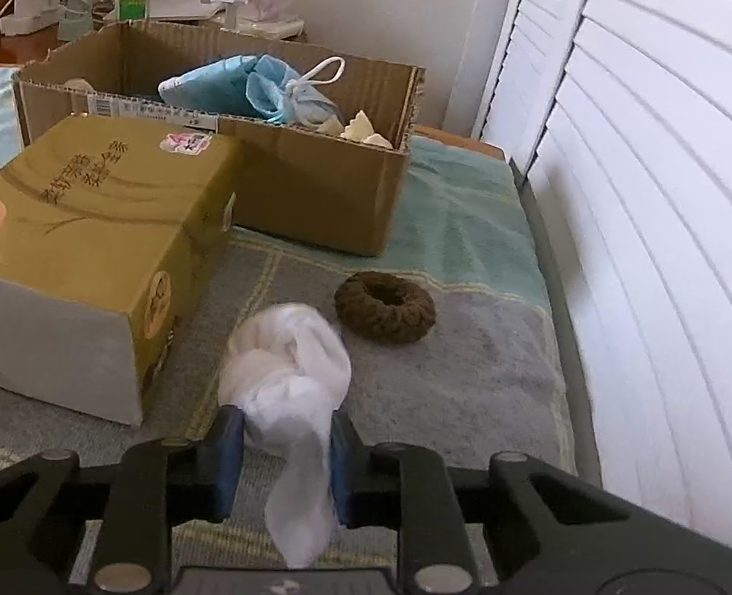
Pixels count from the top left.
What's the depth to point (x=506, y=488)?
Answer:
81 millimetres
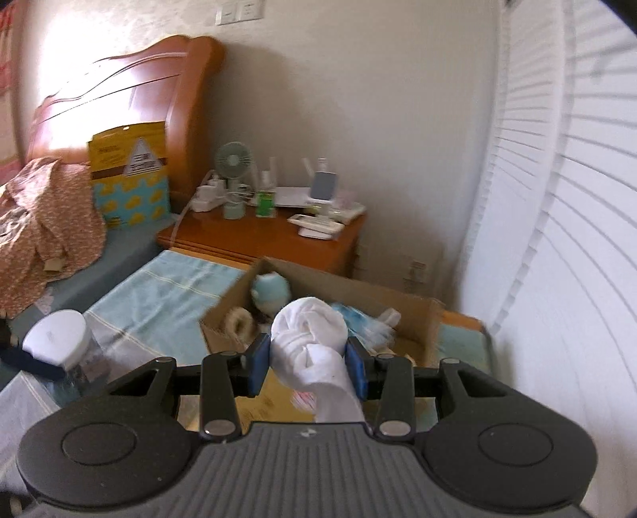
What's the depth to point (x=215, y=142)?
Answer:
951 millimetres
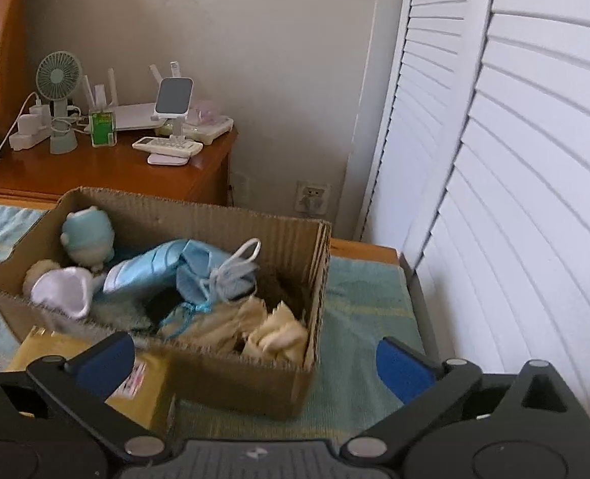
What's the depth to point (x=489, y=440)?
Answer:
54 millimetres
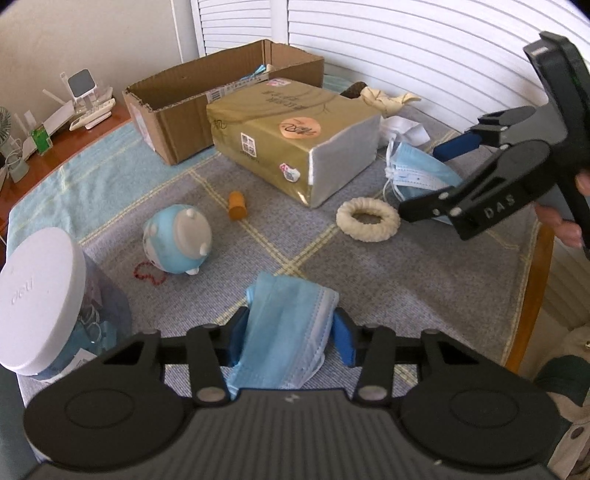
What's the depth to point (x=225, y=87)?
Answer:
232 millimetres
